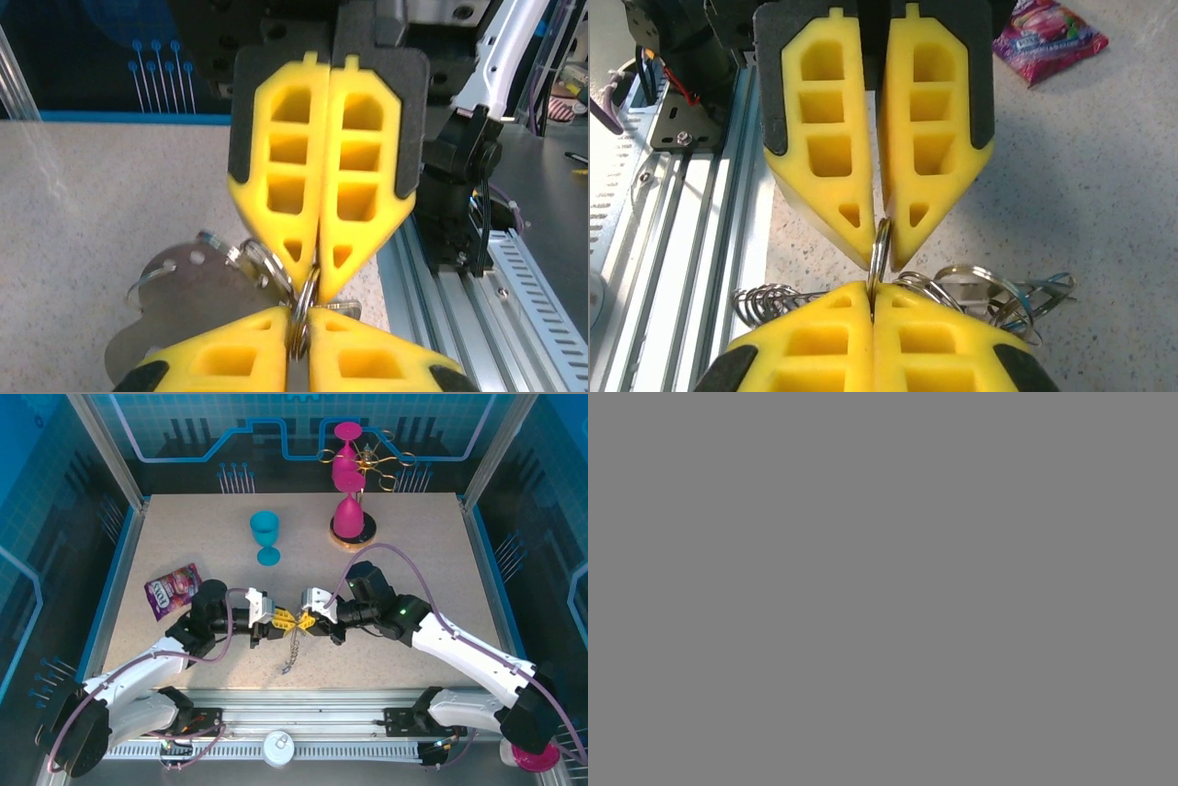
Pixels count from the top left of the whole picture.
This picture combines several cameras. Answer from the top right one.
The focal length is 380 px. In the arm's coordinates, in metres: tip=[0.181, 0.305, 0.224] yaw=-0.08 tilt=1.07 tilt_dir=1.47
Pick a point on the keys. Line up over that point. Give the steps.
Keys: at (993, 292)
Spot straight below the gripper: (861, 384)
Error right in the picture ≈ 0.103 m
Error up in the picture ≈ 0.062 m
Picture right, in the arm's axes = (cos(yaw), sin(yaw)) = (cos(-0.08), sin(-0.08)) = (0.997, -0.080)
Picture up, in the arm's axes = (-sin(yaw), cos(yaw)) = (0.080, 0.997)
Move = error right × picture right + error up × picture up = 0.103 × (0.997, -0.080) + 0.062 × (0.080, 0.997) = (0.108, 0.054) m
Goal = tip + move = (0.181, 0.305) + (0.108, 0.054) = (0.289, 0.359) m
Distance to move = √(0.108² + 0.054²) = 0.121 m
Lined up to begin with (within 0.02 m)? 0.121 ≥ 0.02, so no
